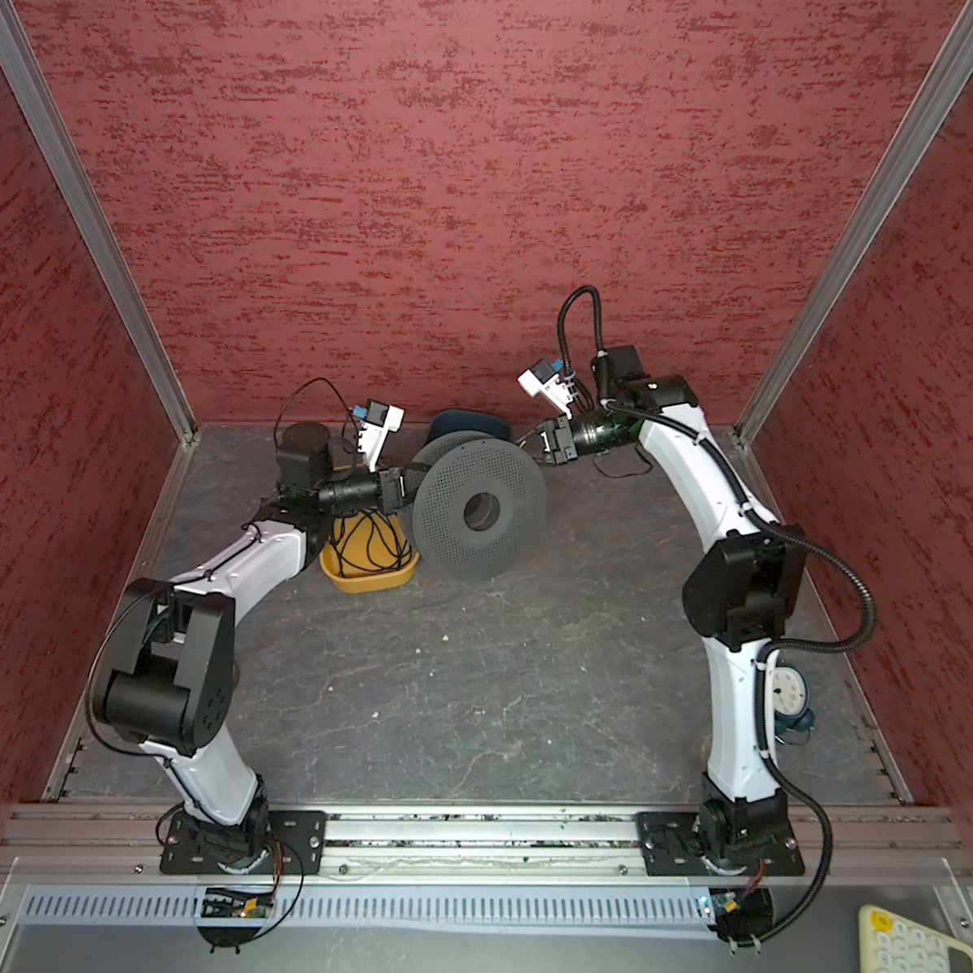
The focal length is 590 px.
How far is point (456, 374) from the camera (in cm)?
116.1
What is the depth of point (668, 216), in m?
0.911
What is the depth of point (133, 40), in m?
0.747
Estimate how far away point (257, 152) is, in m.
0.843
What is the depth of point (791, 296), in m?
1.029
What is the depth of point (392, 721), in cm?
86.3
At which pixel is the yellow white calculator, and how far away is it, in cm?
(889, 941), 67.9 cm
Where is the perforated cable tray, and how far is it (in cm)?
(387, 906), 72.1 cm
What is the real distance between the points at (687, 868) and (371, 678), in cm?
48.4
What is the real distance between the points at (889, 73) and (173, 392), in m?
1.256
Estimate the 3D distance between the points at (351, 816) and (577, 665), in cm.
39.3
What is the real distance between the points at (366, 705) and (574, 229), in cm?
80.1
